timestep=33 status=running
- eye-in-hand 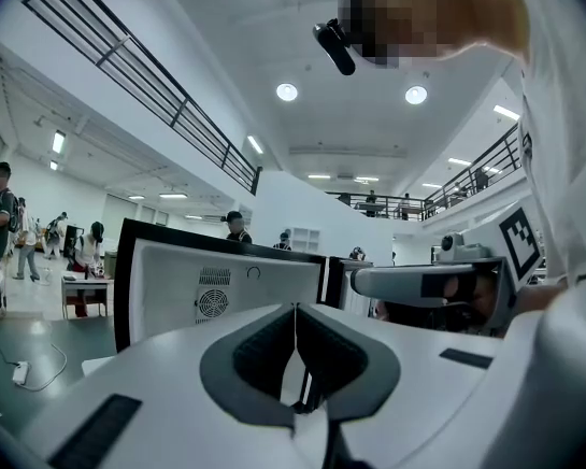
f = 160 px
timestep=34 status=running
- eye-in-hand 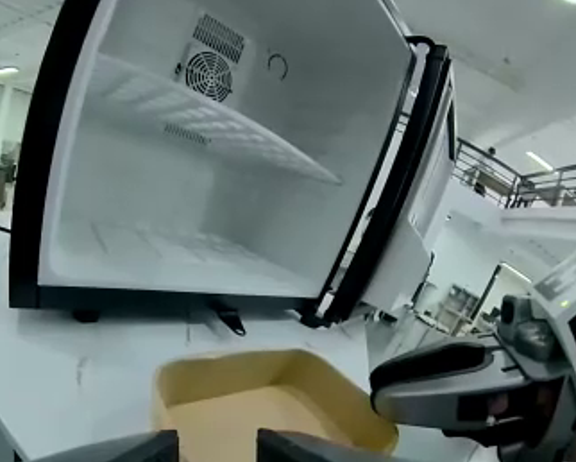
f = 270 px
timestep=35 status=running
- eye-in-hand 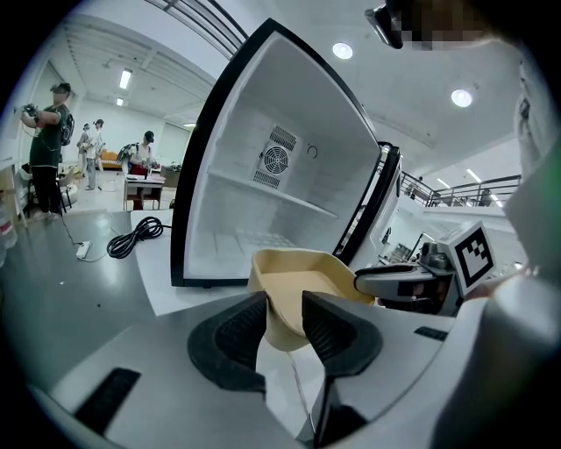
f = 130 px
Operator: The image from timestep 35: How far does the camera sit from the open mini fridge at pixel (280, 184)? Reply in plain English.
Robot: Seen from the camera, the open mini fridge at pixel (280, 184) lies at a depth of 43 cm.
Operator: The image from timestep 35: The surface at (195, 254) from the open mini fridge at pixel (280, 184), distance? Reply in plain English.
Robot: From the surface at (195, 254) to the open mini fridge at pixel (280, 184) it is 33 cm.
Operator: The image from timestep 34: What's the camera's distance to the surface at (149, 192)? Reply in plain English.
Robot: The distance from the camera to the surface at (149, 192) comes out to 38 cm.
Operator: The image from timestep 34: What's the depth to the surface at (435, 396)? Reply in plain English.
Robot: The surface at (435, 396) lies at roughly 15 cm from the camera.
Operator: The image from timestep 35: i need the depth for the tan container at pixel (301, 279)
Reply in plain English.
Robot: The camera sees the tan container at pixel (301, 279) at a depth of 17 cm.
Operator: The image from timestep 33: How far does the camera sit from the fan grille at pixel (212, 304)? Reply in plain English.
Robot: The camera is separated from the fan grille at pixel (212, 304) by 41 cm.
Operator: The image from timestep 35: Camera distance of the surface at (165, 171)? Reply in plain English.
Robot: By my estimate, the surface at (165, 171) is 306 cm from the camera.
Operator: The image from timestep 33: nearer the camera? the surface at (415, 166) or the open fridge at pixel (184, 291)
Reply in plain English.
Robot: Of the open fridge at pixel (184, 291) and the surface at (415, 166), the one nearer the lens is the open fridge at pixel (184, 291).
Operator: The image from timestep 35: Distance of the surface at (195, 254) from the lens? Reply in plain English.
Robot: The depth of the surface at (195, 254) is 24 cm.
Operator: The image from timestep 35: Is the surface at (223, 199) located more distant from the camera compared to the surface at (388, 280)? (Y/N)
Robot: Y.
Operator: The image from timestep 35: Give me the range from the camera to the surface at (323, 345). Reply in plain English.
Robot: The range from the camera to the surface at (323, 345) is 7 cm.
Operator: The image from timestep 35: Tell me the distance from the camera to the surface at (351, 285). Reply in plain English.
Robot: Seen from the camera, the surface at (351, 285) lies at a depth of 16 cm.
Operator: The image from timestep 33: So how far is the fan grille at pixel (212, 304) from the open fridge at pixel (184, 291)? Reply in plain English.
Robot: The distance separating the fan grille at pixel (212, 304) and the open fridge at pixel (184, 291) is roughly 8 cm.
